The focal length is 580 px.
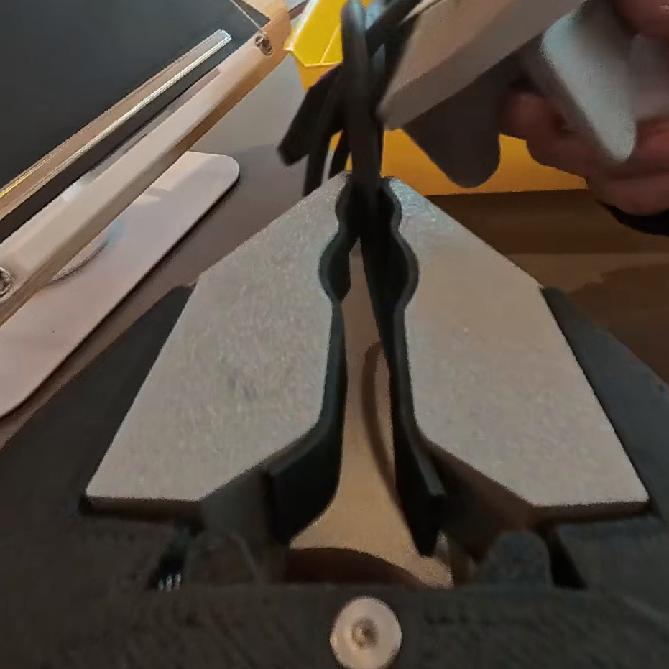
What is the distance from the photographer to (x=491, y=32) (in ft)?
0.355

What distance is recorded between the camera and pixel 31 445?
0.250ft

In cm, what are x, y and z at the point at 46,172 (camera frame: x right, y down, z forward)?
(-11.4, -6.7, 23.2)

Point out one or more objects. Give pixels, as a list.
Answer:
- black cable (357,80)

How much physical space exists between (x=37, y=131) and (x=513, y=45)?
0.660 ft

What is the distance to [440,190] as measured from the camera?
32.0 centimetres

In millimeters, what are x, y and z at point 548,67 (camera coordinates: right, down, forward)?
(49, -61, 120)

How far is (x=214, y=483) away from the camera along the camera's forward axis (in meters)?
0.071

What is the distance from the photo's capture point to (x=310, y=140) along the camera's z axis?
14.6cm

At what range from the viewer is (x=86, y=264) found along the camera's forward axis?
1.159ft

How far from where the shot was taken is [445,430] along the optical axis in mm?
74

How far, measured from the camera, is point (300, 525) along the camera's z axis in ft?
0.266
